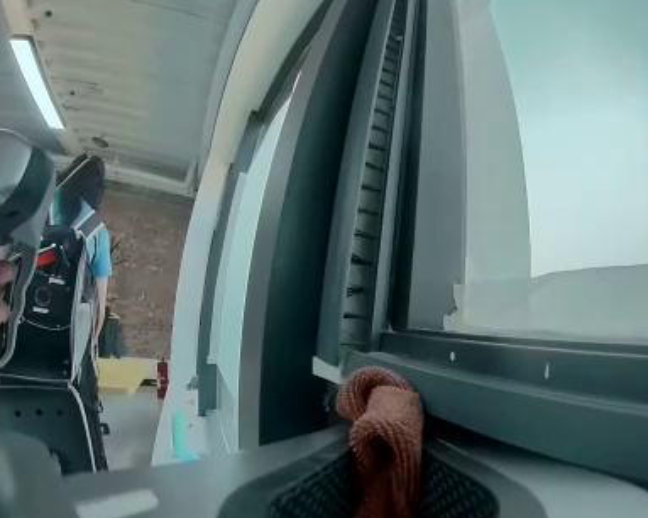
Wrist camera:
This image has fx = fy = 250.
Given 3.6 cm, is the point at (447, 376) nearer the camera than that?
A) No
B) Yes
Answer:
A
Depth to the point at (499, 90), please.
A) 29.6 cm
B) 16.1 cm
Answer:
B
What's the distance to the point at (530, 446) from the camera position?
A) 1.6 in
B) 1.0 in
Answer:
A
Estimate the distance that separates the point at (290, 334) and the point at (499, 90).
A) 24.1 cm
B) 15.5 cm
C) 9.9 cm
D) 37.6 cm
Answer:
A
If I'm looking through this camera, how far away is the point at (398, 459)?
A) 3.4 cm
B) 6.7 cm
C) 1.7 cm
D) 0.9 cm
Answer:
B
